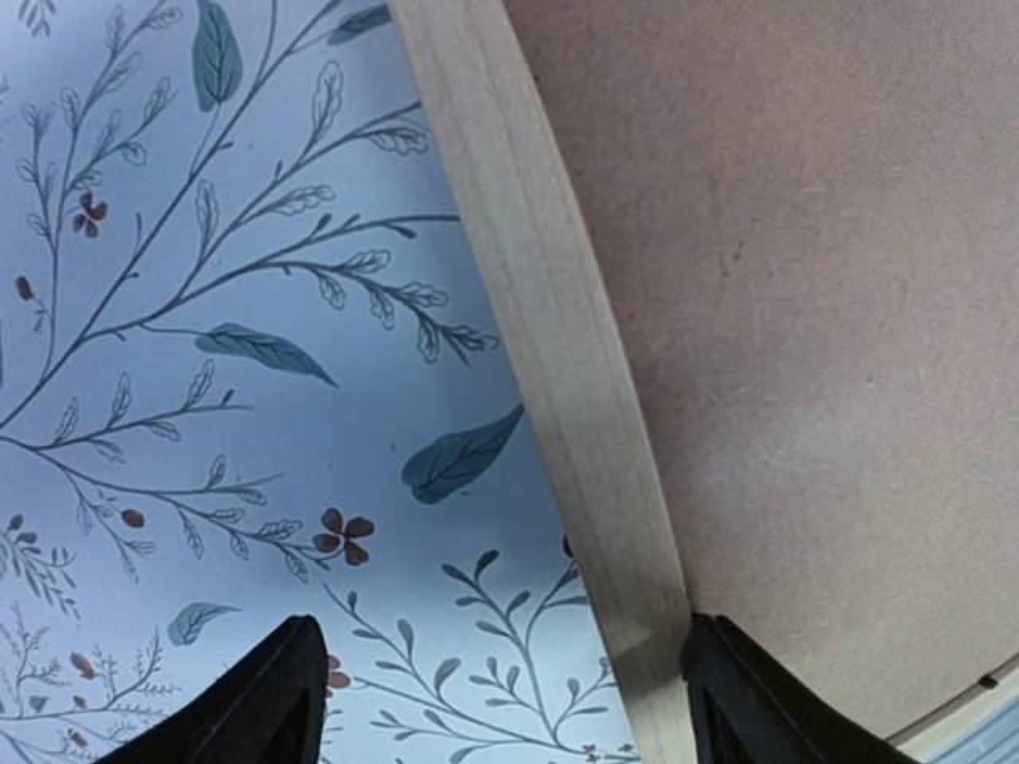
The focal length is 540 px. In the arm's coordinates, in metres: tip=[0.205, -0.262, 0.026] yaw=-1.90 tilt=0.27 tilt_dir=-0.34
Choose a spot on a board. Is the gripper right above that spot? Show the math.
Board: at (796, 317)
Spot straight below the gripper: (506, 580)
Gap right in the picture ≈ 0.056 m
Gap up in the picture ≈ 0.061 m
Picture right, in the arm's axes = (cos(yaw), sin(yaw)) = (cos(-1.90), sin(-1.90)) = (-0.323, -0.946)
Picture up, in the arm's axes = (-sin(yaw), cos(yaw)) = (0.946, -0.323)
Move = gap right × picture right + gap up × picture up = 0.056 × (-0.323, -0.946) + 0.061 × (0.946, -0.323) = (0.040, -0.073) m
Target = tip + move = (0.205, -0.262) + (0.040, -0.073) = (0.245, -0.335) m
Distance to move = √(0.040² + (-0.073)²) = 0.083 m
Lined up (within 0.02 m)? 0.083 ≥ 0.02, so no
